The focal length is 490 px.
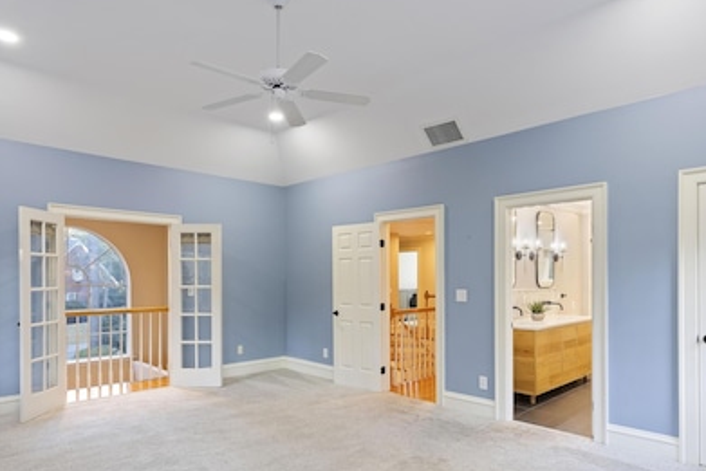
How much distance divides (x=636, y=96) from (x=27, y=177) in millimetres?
5568

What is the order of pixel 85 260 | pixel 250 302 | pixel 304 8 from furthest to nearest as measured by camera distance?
1. pixel 85 260
2. pixel 250 302
3. pixel 304 8

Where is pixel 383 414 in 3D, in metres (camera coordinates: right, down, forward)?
(0.30, 1.80, 4.73)

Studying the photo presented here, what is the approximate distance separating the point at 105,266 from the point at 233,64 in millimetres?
6905

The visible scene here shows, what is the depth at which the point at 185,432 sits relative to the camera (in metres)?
4.15

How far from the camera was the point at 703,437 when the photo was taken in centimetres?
339

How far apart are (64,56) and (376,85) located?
2577mm

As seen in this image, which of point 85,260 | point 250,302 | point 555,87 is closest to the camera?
point 555,87

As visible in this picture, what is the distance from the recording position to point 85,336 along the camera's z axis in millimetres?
9224

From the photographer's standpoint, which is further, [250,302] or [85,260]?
[85,260]

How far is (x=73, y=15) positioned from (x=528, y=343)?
488cm

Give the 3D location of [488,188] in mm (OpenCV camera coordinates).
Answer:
(1297, -425, 4799)

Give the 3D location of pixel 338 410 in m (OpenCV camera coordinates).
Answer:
(-0.15, 1.81, 4.84)

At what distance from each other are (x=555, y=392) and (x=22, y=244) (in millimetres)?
5823

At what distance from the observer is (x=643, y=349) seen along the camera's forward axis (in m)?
3.72

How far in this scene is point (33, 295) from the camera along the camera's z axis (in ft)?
15.4

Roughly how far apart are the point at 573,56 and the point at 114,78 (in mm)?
3775

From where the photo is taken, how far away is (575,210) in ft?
22.8

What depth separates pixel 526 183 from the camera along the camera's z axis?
4530 mm

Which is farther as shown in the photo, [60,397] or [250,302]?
[250,302]

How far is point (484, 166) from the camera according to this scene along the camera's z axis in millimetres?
4849

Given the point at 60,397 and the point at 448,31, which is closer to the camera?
the point at 448,31

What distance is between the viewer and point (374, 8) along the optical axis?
337 centimetres
